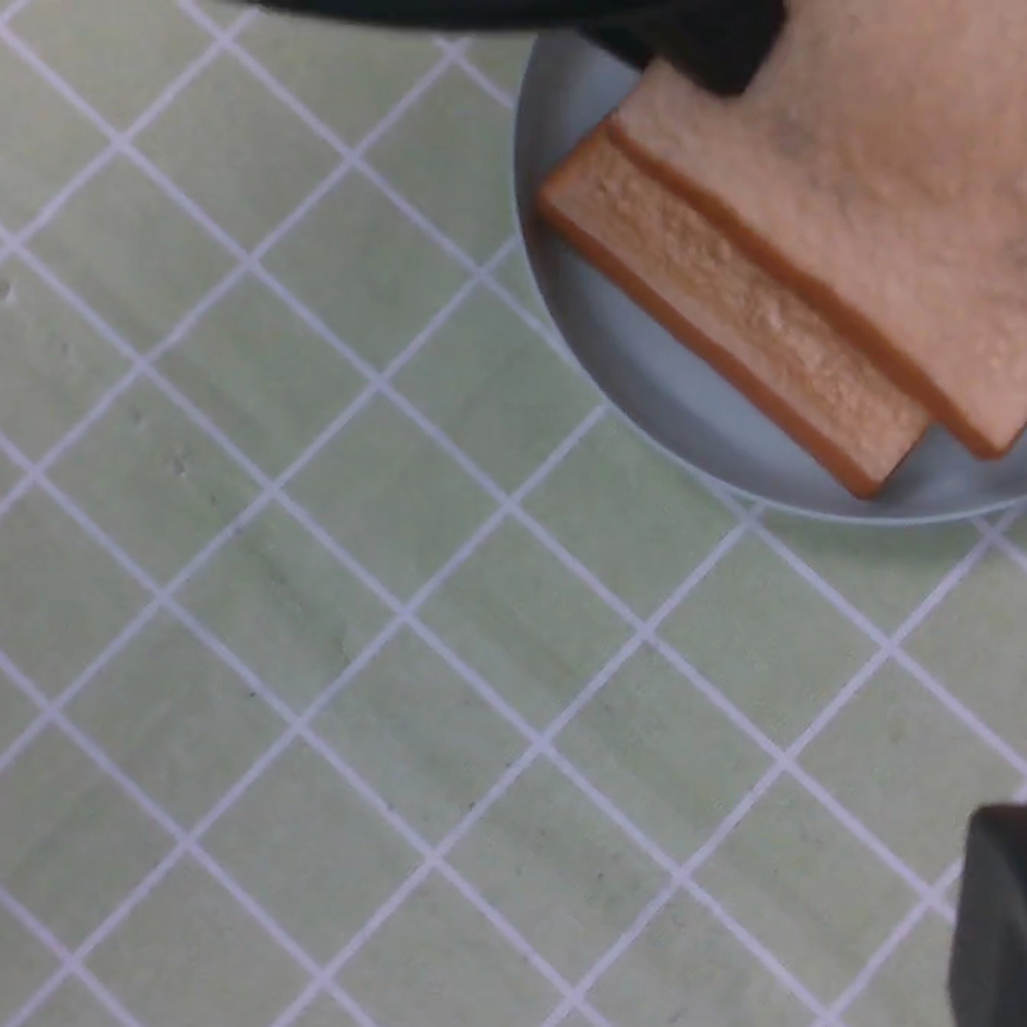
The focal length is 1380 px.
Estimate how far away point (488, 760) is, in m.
0.351
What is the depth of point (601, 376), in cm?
34.9
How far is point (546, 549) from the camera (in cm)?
35.9
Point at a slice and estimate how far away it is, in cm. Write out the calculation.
Location: (650, 242)
Edges: (563, 164), (900, 460)
Size in pixels = sqrt((900 - 563)^2 + (460 - 164)^2) = 449 px
Real size ≈ 11.2 cm
Depth = focal length * real size / size in pixels = 1380 * 11.2 / 449 = 34.4 cm
